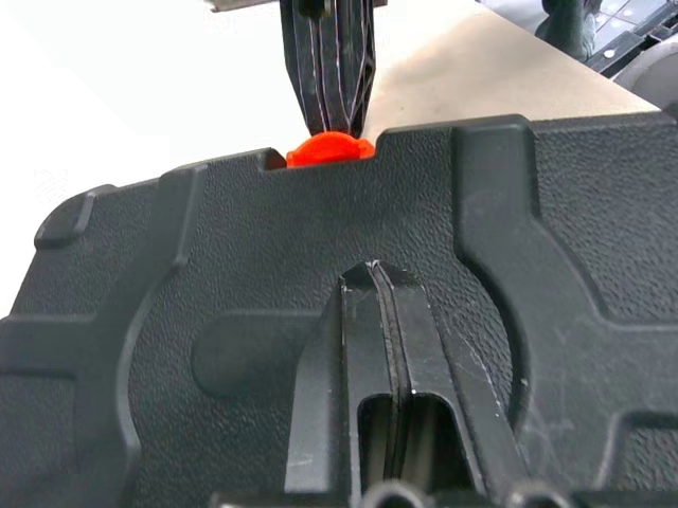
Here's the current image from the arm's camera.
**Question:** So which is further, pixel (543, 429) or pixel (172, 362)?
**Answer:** pixel (172, 362)

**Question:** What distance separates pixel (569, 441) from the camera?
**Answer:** about 98 mm

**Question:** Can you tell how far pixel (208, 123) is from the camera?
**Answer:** about 229 mm

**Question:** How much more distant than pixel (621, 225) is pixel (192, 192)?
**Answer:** about 58 mm

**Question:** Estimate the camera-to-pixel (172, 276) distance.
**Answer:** about 162 mm

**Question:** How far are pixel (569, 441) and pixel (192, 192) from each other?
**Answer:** about 152 mm

